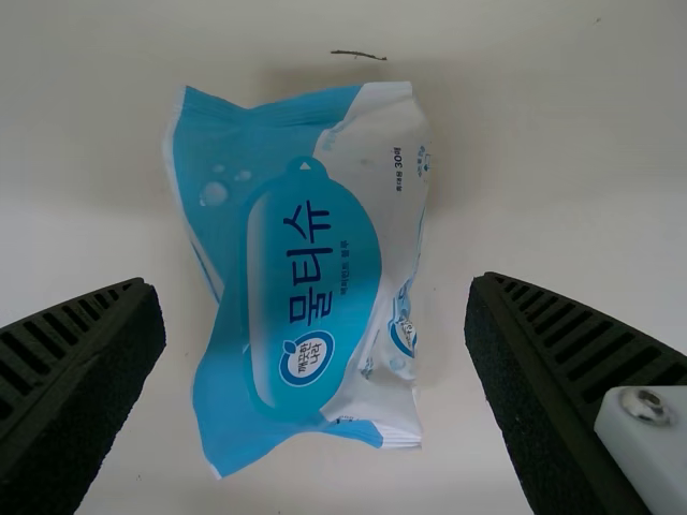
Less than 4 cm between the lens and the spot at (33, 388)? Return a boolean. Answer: false
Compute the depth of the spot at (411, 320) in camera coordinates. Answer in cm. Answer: That's 19 cm.
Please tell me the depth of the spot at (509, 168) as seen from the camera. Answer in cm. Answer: It's roughly 18 cm from the lens.
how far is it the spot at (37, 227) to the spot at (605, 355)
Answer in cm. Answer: Looks like 22 cm.
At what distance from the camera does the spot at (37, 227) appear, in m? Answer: 0.19 m, roughly.
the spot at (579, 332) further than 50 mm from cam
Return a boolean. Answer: true
